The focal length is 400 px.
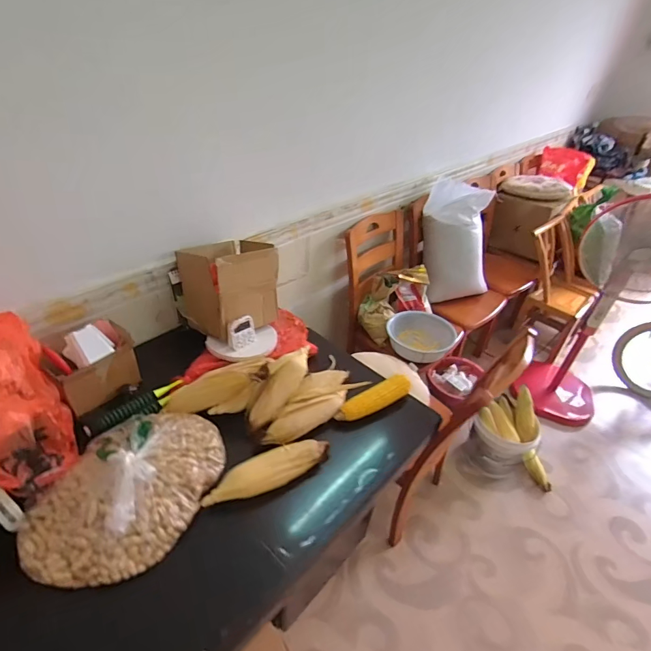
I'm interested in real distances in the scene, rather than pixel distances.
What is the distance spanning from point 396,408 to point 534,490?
3.003ft

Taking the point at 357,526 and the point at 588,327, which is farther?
the point at 588,327

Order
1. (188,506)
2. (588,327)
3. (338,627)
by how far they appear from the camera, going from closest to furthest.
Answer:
(188,506) < (338,627) < (588,327)

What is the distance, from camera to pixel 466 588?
4.385 ft

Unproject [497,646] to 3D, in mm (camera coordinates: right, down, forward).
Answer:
(530, 988, 1239)

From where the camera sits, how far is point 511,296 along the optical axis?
7.205ft

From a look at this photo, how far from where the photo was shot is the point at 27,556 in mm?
667

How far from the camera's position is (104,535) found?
2.283 feet

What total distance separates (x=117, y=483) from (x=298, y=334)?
606mm

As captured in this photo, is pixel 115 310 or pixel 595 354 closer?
pixel 115 310

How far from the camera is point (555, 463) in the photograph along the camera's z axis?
5.525 ft

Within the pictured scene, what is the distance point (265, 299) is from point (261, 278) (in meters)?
0.066

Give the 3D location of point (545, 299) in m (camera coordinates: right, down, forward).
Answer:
(1.163, -0.140, 2.124)

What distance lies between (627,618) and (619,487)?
48.5 cm

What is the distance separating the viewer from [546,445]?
1.728 meters

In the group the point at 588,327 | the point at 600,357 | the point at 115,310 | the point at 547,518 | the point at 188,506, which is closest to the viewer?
the point at 188,506

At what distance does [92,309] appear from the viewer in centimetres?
101.3

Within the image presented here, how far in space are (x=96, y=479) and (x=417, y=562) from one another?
1.095 m

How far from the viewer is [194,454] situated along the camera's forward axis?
82.6 centimetres

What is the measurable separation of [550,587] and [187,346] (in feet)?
4.721

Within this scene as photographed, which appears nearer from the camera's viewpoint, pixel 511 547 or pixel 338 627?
pixel 338 627

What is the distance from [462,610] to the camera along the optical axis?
1.296 m

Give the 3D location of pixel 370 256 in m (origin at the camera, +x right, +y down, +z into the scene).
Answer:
(0.188, -0.292, 1.689)
